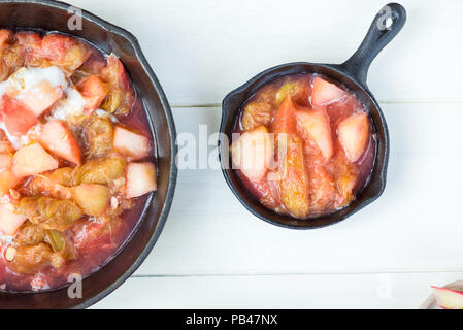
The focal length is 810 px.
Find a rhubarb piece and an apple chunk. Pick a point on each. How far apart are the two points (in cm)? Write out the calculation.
Rhubarb piece: pixel (293, 175), depth ~ 61.7 cm
Apple chunk: pixel (253, 153), depth ~ 62.3 cm
Gap across the image ~ 3.5 cm
Depth gap = 62.3 - 61.7 = 0.6 cm
Total distance = sqrt(gap across the image**2 + depth gap**2) = sqrt(3.5**2 + 0.6**2) = 3.6 cm
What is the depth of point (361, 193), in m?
0.640
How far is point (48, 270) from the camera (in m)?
0.616
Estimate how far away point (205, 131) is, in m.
0.670
